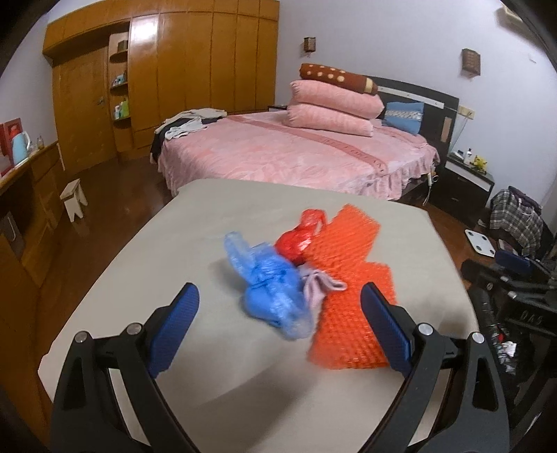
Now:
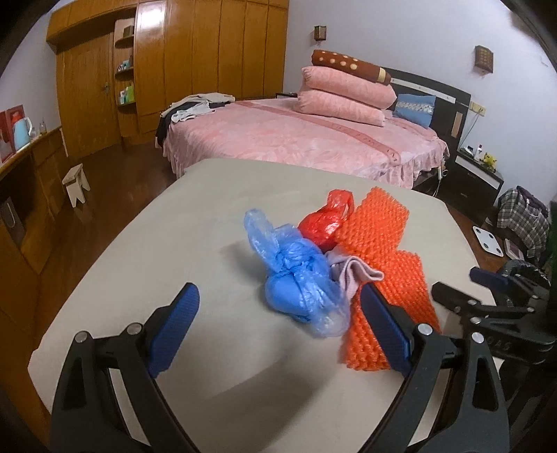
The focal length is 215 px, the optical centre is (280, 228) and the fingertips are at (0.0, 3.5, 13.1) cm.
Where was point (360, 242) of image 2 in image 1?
[325, 257]
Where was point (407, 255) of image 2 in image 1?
[376, 267]
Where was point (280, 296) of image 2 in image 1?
[256, 304]
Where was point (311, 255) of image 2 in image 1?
[282, 269]
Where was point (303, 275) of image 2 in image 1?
[274, 286]
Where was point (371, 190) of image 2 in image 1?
[343, 207]
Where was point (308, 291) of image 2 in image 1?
[278, 300]
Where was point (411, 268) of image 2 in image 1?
[379, 278]
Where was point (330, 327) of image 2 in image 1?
[298, 330]
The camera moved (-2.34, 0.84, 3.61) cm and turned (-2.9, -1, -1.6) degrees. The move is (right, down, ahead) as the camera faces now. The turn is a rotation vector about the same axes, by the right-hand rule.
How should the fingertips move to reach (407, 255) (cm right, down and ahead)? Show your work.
In image 1: (376, 267)
Lens distortion: too large to triangulate
Depth ≈ 22.9 cm
Right of the camera ≈ 15.7 cm
Down from the camera ≈ 3.3 cm
Offset = (right, down, depth) − fingertips = (15.7, 3.3, 22.9) − (0.0, 3.5, 13.1) = (15.7, -0.2, 9.8) cm
Between the fingers? no
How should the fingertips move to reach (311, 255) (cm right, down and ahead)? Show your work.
In image 1: (282, 269)
Lens distortion: small
With the camera's turn undone = (282, 269) rotated by (2.9, 1, 1.6) degrees = (285, 258)
Shift in x = 285 − 311 = -26 px
Pixels from centre = 285 − 280 = 5 px
Depth = (focal length × move right − pixels from centre × move ahead) / shift = (215 × (-2.34) − 5 × 3.61) / (-26) = (-503.1 − 18.05) / (-26) = -521.15 / (-26) = 20.0 cm
Right of the camera = (x − centre x) × depth / focal length = (311 − 280) × 20.0 / 215 = 2.9 cm
Down from the camera = (y − centre y) × depth / focal length = (255 − 228) × 20.0 / 215 = 2.5 cm
Offset = (right, down, depth) − fingertips = (2.9, 2.5, 20.0) − (0.0, 3.5, 13.1) = (2.9, -1.0, 6.9) cm
Between the fingers? no
